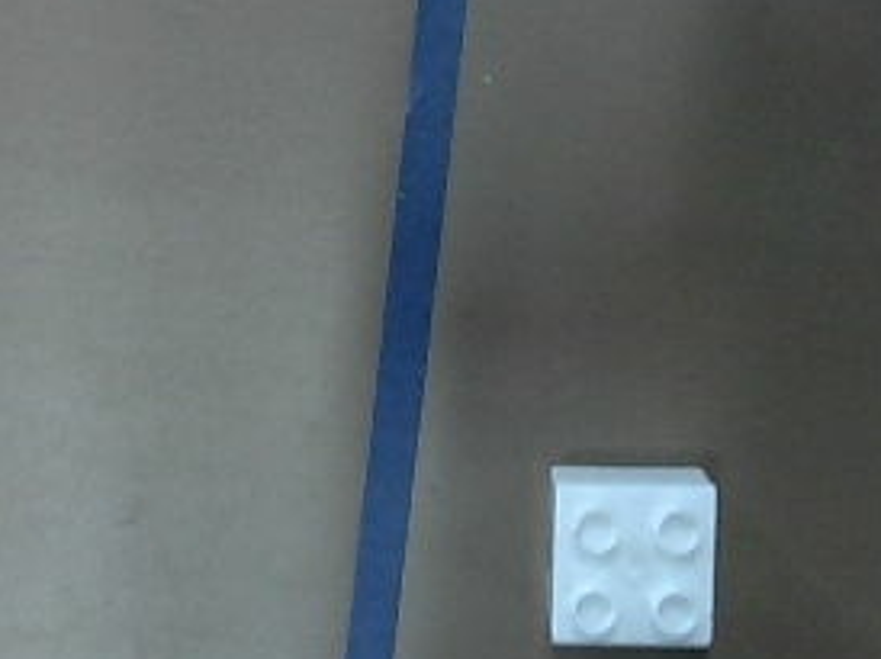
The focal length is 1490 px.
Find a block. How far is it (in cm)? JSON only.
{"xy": [631, 528], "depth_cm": 29.7}
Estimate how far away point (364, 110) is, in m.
0.306
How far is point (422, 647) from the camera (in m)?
0.318
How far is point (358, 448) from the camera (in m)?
0.314
